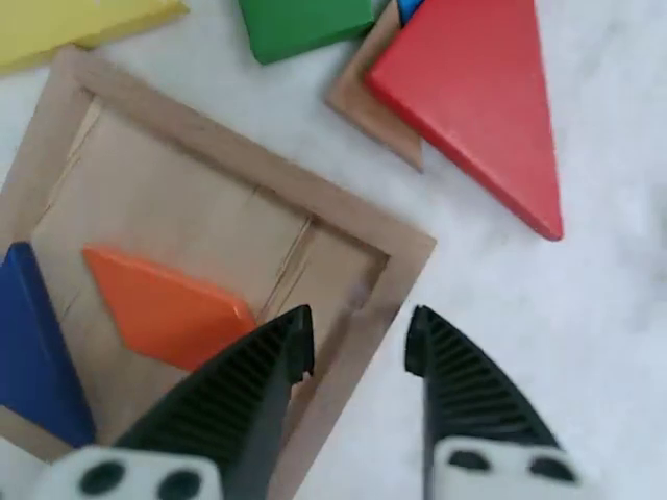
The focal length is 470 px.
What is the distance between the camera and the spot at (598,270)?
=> 13.4 centimeters or so.
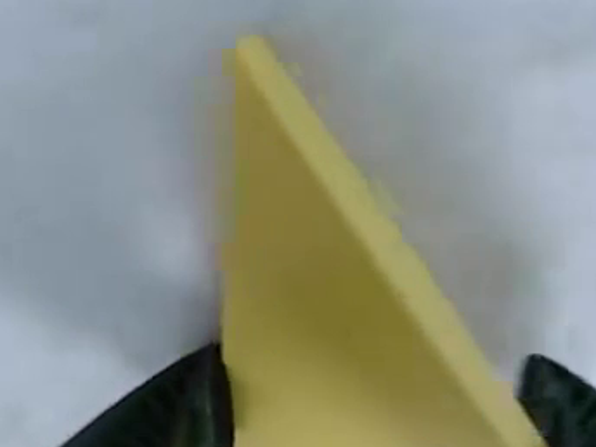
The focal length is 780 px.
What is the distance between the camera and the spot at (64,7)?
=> 8.9 centimeters or so.
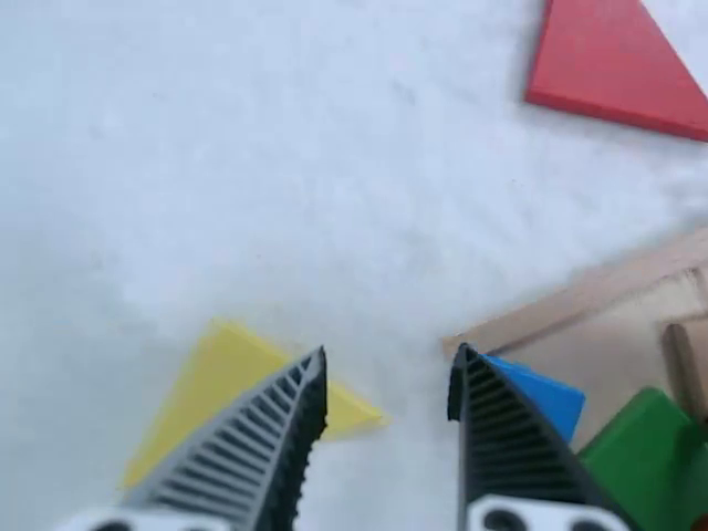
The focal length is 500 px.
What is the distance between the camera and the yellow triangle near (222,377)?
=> 17.7 centimeters or so.
